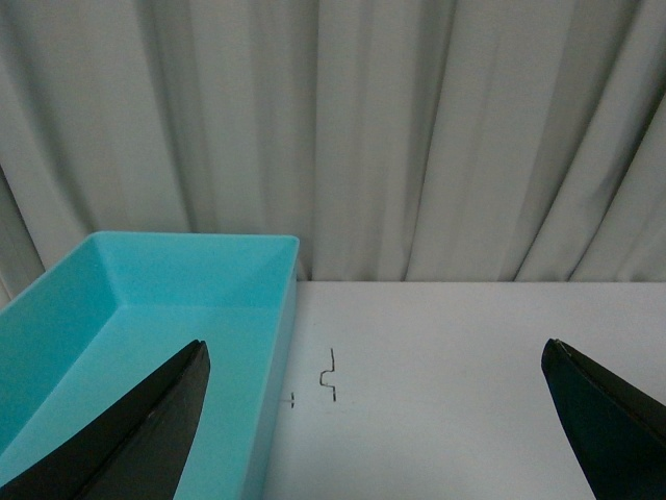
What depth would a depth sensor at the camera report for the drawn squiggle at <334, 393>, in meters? 0.411 metres
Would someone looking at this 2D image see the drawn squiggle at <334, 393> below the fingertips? yes
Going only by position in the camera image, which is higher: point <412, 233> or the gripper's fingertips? point <412, 233>
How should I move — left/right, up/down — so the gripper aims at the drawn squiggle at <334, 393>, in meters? left by 0.007 metres; down by 0.254 metres
